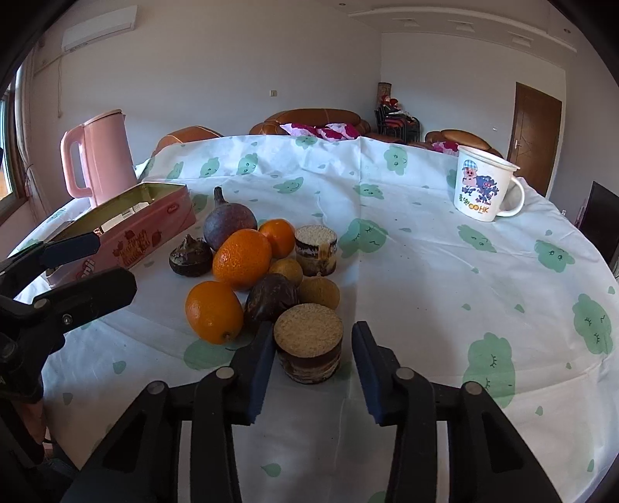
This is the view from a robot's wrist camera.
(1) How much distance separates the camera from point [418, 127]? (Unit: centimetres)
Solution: 335.7
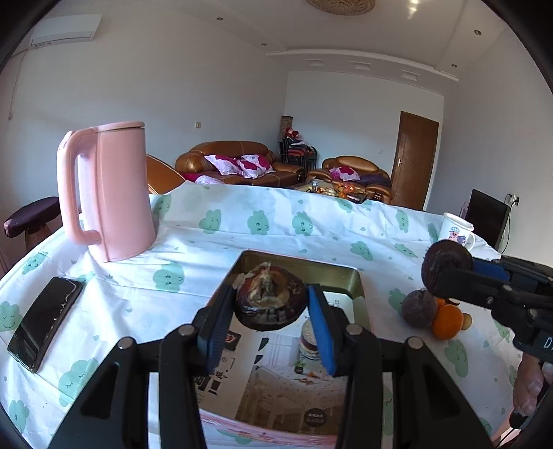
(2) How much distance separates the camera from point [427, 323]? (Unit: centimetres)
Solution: 19.5
